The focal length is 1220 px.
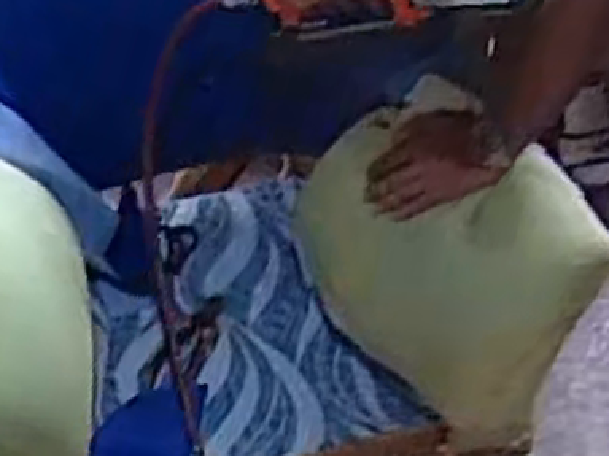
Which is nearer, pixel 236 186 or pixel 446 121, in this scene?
pixel 446 121

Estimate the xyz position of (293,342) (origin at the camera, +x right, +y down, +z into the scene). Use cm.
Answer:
(-1.6, 15.2, 162.0)

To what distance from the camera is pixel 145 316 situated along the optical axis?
5.332ft

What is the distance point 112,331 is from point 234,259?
0.220m

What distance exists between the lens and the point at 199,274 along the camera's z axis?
1682 mm

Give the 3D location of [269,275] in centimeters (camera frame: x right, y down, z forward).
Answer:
(-5.0, 6.7, 170.2)

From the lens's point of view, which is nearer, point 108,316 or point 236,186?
point 108,316

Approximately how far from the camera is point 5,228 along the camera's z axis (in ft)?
4.807

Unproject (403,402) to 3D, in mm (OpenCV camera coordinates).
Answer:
(121, 220, 1543)

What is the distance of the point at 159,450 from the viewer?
1.435m

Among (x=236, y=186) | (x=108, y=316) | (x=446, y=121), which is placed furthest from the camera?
(x=236, y=186)

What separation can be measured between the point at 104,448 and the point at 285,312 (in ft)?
1.137

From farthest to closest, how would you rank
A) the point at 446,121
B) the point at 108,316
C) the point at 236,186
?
the point at 236,186 → the point at 108,316 → the point at 446,121

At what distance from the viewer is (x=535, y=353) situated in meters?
1.417

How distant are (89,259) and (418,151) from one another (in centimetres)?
47.9

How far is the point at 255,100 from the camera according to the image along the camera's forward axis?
1.627m

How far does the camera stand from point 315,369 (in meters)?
1.578

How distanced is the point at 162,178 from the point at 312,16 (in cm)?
42.0

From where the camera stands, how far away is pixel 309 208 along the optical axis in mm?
1579

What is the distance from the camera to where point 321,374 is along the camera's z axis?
1571 millimetres

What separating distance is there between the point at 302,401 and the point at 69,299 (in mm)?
321

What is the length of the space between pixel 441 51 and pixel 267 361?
451 mm
